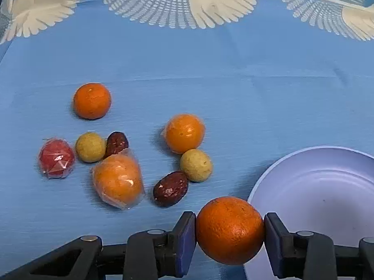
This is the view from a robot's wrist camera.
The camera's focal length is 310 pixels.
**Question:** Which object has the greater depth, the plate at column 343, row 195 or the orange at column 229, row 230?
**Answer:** the plate

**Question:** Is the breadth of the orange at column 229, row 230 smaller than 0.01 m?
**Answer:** no

